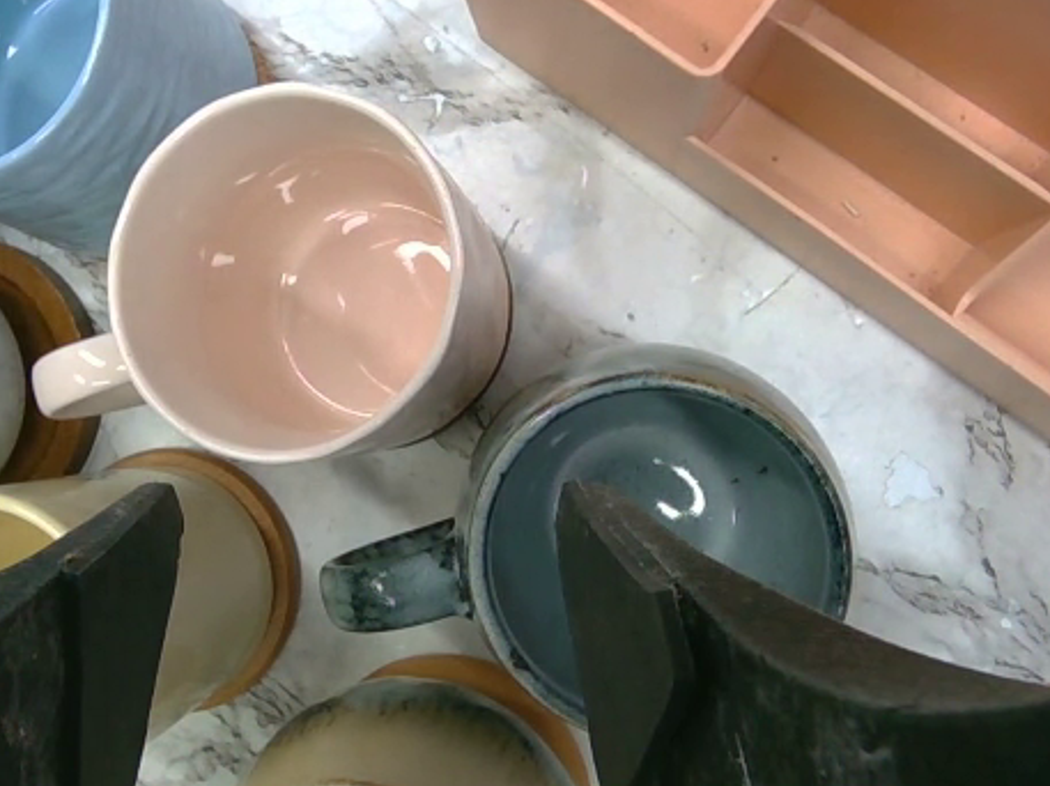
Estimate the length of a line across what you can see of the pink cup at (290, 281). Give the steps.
Real size ~ 8.6 cm
Endpoints: (246, 461), (337, 93)
Size in the image = sqrt((337 - 246)**2 + (461 - 93)**2) = 379 px
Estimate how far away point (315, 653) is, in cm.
30.4
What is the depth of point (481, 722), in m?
0.234
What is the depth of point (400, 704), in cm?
23.4
